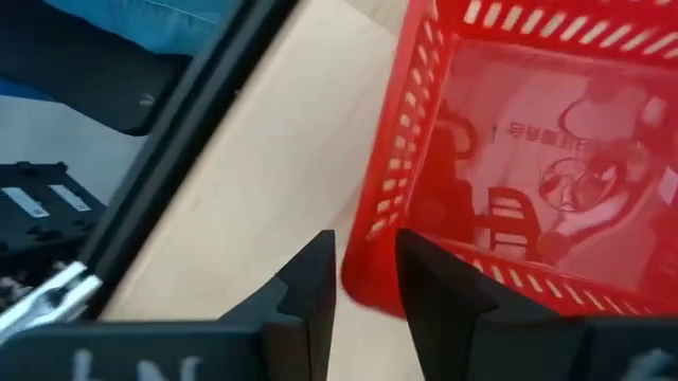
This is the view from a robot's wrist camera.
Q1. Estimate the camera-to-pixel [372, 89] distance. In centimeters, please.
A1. About 15.0 centimetres.

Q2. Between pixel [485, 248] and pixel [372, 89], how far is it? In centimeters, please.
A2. About 8.2 centimetres.

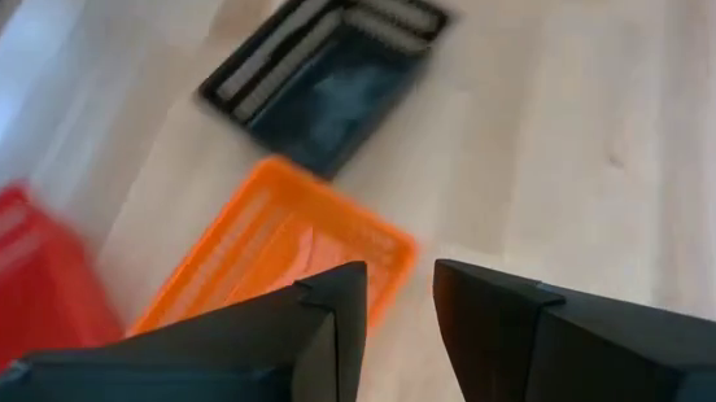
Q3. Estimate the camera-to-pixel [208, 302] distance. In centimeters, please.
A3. About 28.6 centimetres.

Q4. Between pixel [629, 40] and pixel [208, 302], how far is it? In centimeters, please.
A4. About 40.6 centimetres.

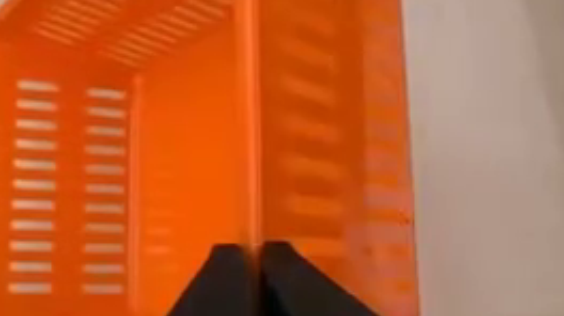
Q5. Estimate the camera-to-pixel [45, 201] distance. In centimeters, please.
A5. About 20.3 centimetres.

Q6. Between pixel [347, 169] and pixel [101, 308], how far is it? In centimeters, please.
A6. About 10.9 centimetres.

